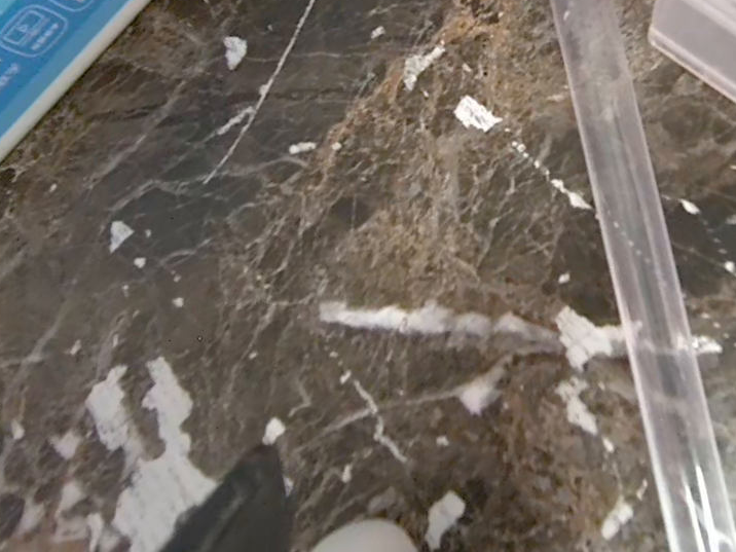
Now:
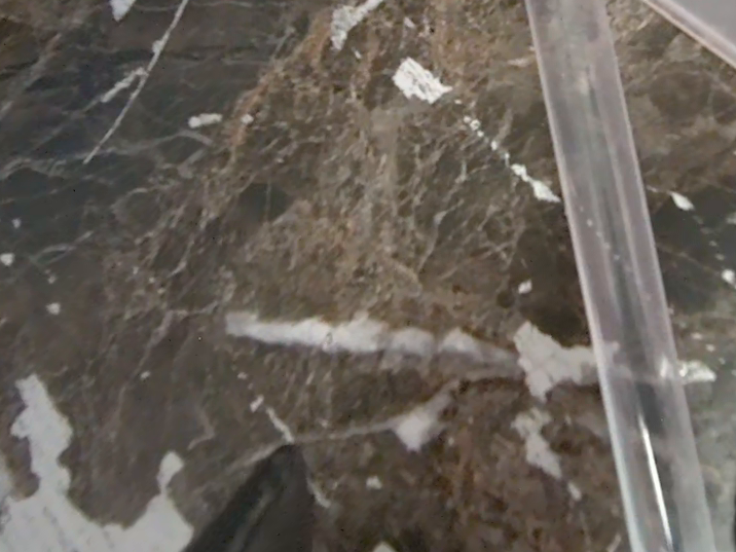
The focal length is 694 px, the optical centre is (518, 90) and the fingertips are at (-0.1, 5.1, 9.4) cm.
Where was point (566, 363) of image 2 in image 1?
[599, 340]
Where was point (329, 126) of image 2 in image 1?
[403, 151]
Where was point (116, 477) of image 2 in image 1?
[229, 441]
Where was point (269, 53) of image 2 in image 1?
[354, 94]
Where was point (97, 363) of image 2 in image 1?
[213, 346]
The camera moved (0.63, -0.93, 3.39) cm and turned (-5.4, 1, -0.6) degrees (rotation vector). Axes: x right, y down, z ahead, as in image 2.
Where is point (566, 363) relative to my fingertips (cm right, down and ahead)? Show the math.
In image 1: (599, 340)
Lens distortion: small
With the camera's turn undone = (599, 340) rotated by (5.4, -1, 0.6) degrees = (582, 269)
Shift in y = 269 - 363 = -94 px
Pixels from centre = 269 - 90 = 179 px
Depth = (focal length · move down - pixels from centre · move ahead) / shift = (694 · (-0.93) - 179 · 3.39) / (-94) = (-645.42 - 606.81) / (-94) = -1252.23 / (-94) = 13.3 cm
Right of the camera ≈ 0.9 cm
Down from the camera ≈ 4.9 cm
From the fingertips = (right, down, depth) - fingertips = (0.9, 4.9, 13.3) - (-0.1, 5.1, 9.4) = (1.0, -0.2, 3.9) cm
Between the fingers? no
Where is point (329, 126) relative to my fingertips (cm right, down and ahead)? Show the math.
In image 1: (403, 151)
Lens distortion: small
With the camera's turn undone = (403, 151) rotated by (5.4, -1, 0.6) degrees = (391, 84)
Shift in x = 391 - 329 = 62 px
Pixels from centre = 391 - 518 = -127 px
Depth = (focal length · move right - pixels from centre · move ahead) / shift = (694 · 0.63 - (-127) · 3.39) / 62 = (437.22 - (-430.53)) / 62 = 867.75 / 62 = 14.0 cm
Right of the camera = (x - centre x) · depth / focal length = (329 - 518) · 14.0 / 694 = -3.8 cm
Down from the camera = (y - centre y) · depth / focal length = (126 - 90) · 14.0 / 694 = 0.7 cm
From the fingertips = (right, down, depth) - fingertips = (-3.8, 0.7, 14.0) - (-0.1, 5.1, 9.4) = (-3.7, -4.4, 4.6) cm
Between the fingers? no
